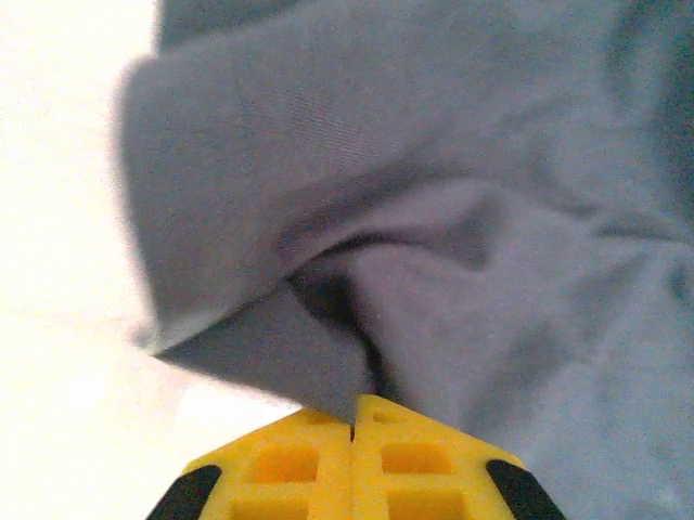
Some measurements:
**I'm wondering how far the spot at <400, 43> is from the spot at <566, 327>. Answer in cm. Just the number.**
11.4

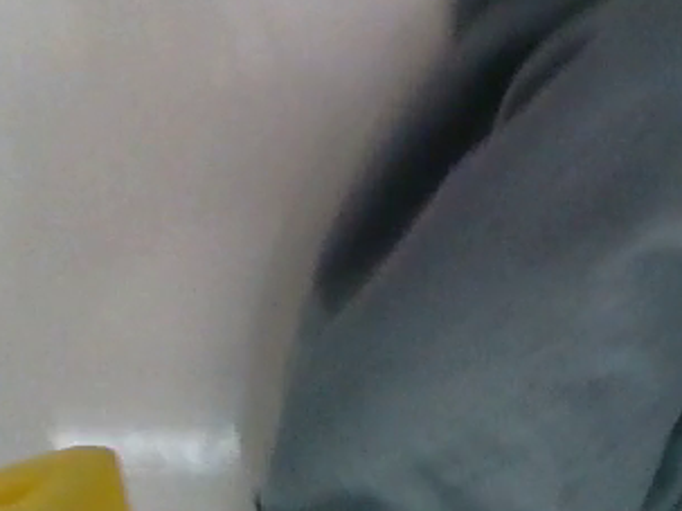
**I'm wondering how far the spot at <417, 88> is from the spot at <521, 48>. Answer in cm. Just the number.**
2.8

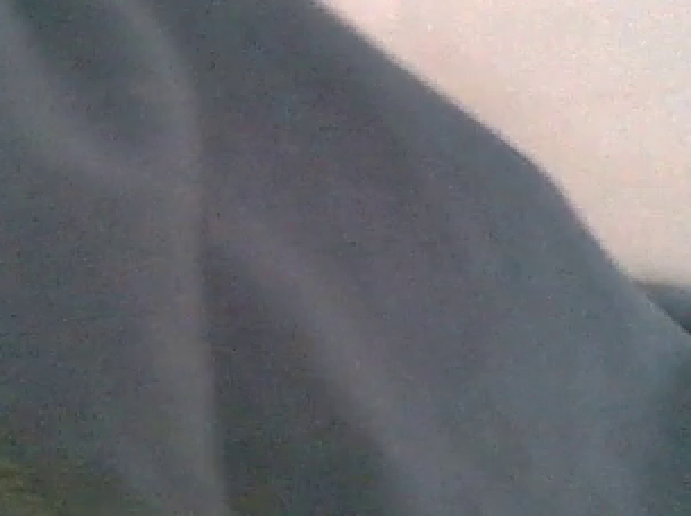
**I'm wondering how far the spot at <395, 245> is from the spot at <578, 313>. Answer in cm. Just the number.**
4.4

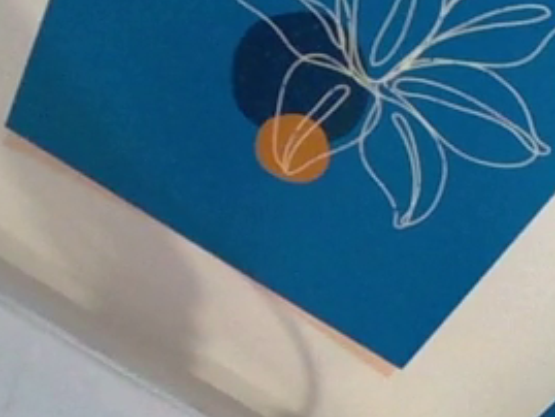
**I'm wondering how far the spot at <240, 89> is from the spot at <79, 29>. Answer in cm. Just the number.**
14.0

